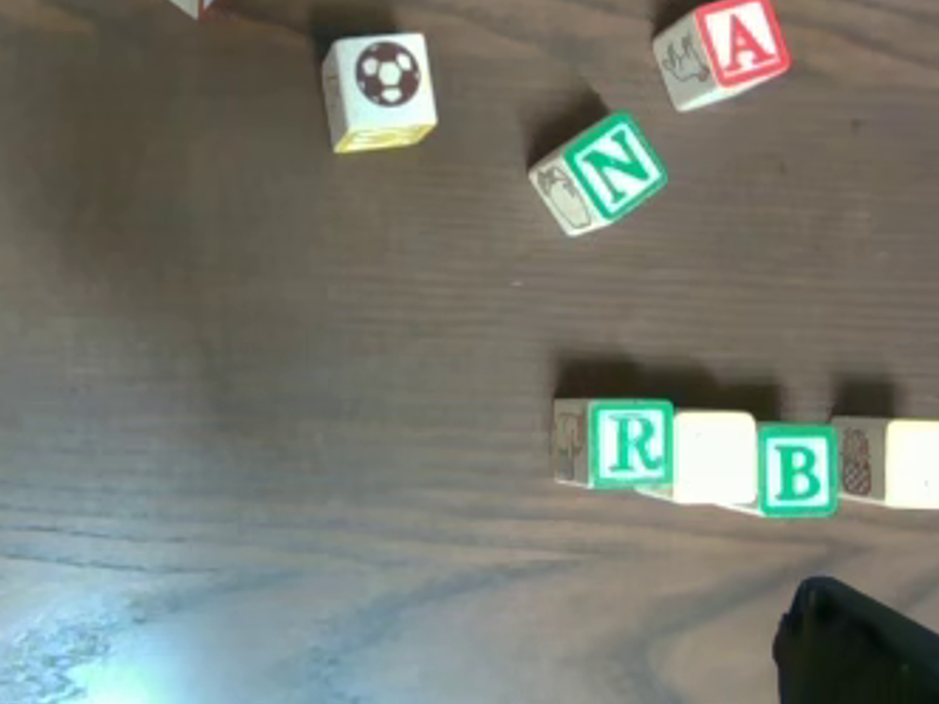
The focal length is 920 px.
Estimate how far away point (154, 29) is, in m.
0.314
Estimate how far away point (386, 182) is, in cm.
32.4
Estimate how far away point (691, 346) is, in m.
0.339
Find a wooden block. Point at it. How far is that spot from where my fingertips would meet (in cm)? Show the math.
Where the fingertips would meet: pixel (325, 634), depth: about 9.5 cm
Wooden block: pixel (595, 179), depth: about 30.5 cm
Forward = object depth - fingertip depth = 30.5 - 9.5 = 21.0 cm
Right of the fingertips: about 8.7 cm
Down from the fingertips: about -7.7 cm
Total distance = sqrt(forward^2 + right^2 + down^2) = sqrt(21.0^2 + 8.7^2 + (-7.7)^2) = 24.0 cm
